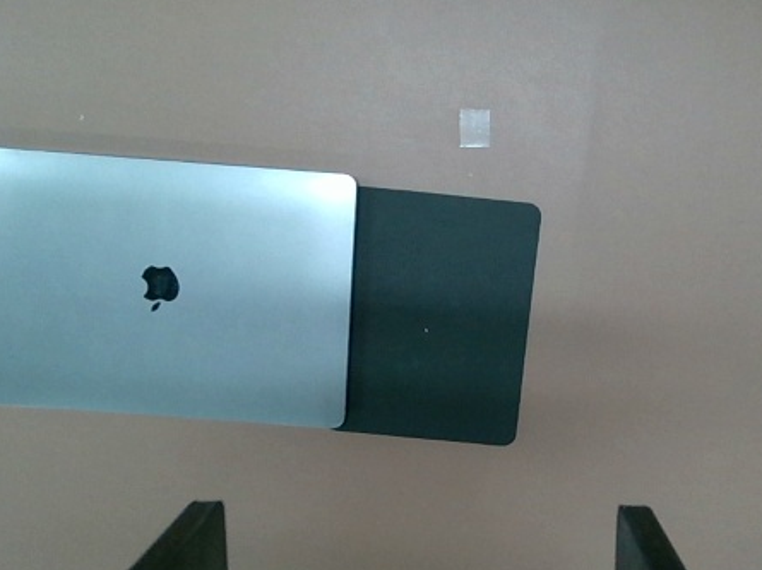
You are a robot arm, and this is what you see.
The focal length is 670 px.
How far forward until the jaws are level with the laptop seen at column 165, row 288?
That'd be 36.9 centimeters.
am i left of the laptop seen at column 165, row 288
nope
